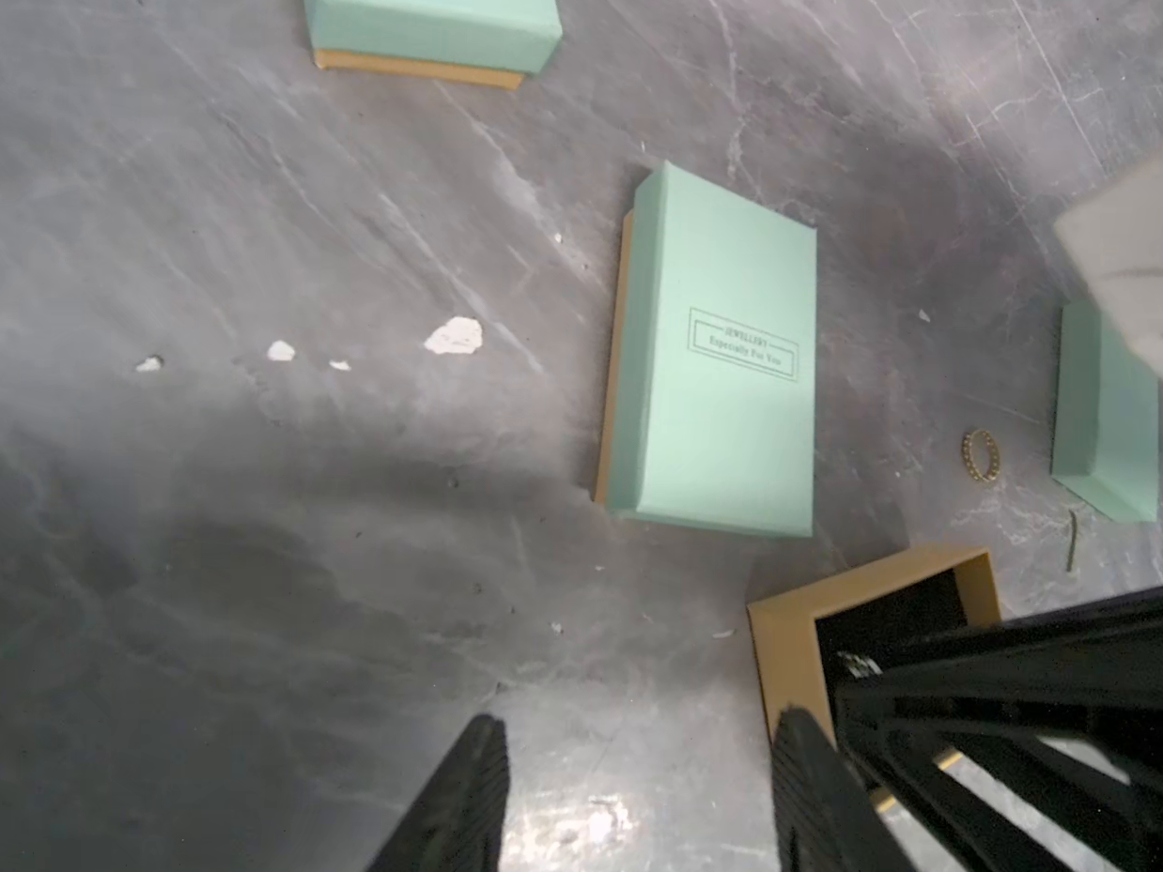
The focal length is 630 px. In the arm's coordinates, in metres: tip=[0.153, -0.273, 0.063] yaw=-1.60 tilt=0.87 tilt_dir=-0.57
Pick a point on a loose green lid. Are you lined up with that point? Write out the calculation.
Loose green lid: pixel (1105, 413)
Going straight down, the gripper lands at: (521, 681)
Offset right in the image ≈ 0.240 m
Offset up in the image ≈ 0.077 m
Image right, in the arm's axes = (cos(yaw), sin(yaw)) = (cos(-1.60), sin(-1.60)) = (-0.029, -1.000)
Image up, in the arm's axes = (-sin(yaw), cos(yaw)) = (1.000, -0.029)
Move = offset right · image right + offset up · image up = 0.240 · (-0.029, -1.000) + 0.077 · (1.000, -0.029) = (0.070, -0.242) m
Target = tip + move = (0.153, -0.273) + (0.070, -0.242) = (0.223, -0.515) m
Length of the move = √(0.070² + (-0.242)²) = 0.252 m
Lined up (within 0.02 m)? 0.252 ≥ 0.02, so no
